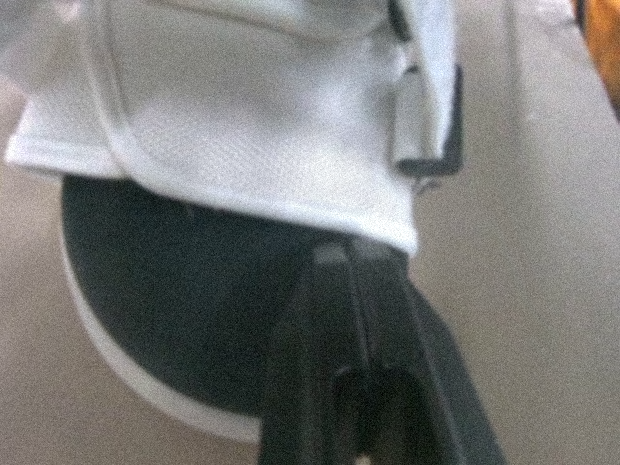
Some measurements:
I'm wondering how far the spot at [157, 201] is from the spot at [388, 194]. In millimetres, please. 59
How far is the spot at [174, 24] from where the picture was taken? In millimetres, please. 98
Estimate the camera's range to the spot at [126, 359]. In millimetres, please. 86
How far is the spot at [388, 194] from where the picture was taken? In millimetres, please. 100
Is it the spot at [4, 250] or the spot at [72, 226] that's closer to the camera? spot at [72, 226]
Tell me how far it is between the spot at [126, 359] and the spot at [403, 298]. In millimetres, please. 64
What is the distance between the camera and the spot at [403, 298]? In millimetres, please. 64
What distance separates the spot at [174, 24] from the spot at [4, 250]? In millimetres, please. 93
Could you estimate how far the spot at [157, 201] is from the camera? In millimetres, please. 96
